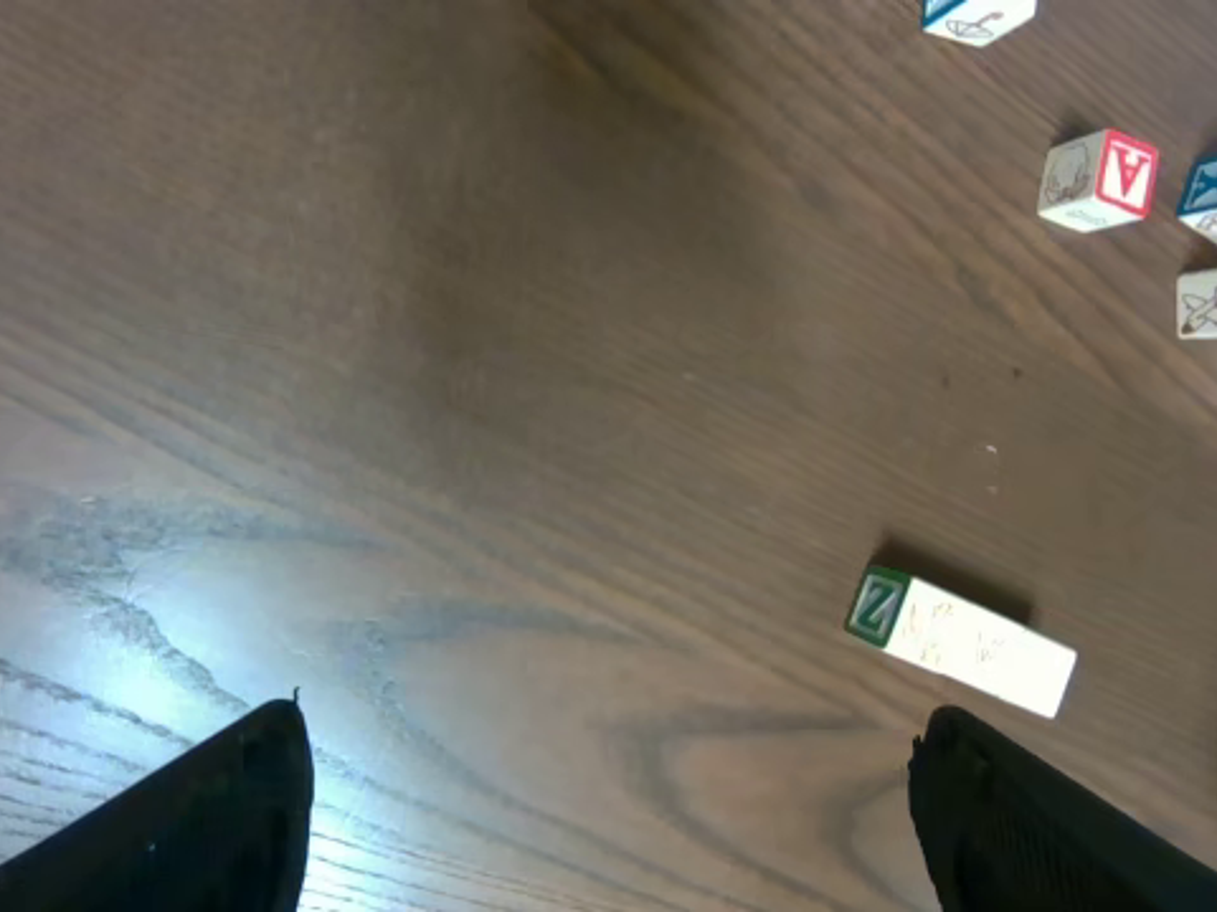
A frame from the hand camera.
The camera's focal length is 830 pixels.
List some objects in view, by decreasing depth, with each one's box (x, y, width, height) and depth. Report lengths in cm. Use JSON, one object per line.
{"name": "wooden alphabet block", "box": [1037, 129, 122, 104], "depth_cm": 32.5}
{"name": "wooden alphabet block", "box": [847, 567, 231, 150], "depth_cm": 31.0}

